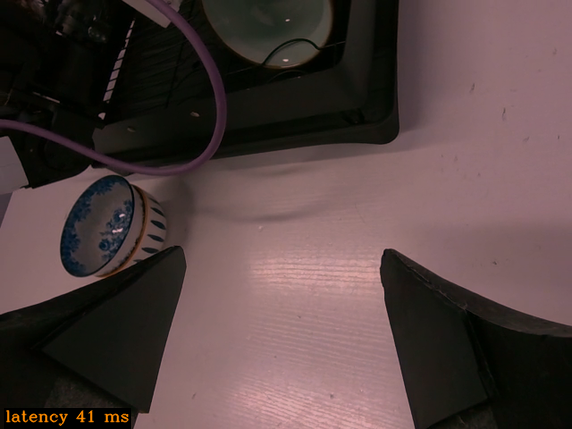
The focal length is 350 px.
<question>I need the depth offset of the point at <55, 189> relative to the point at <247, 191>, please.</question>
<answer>About 0.214 m further away.</answer>
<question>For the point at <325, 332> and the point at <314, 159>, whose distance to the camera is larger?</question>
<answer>My answer is the point at <314, 159>.</answer>
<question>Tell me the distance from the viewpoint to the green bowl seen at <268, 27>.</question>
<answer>Estimated at 0.334 m.</answer>
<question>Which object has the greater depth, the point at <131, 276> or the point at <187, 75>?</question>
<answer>The point at <187, 75> is the farther one.</answer>
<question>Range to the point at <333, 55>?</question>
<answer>The point at <333, 55> sits about 0.324 m away.</answer>
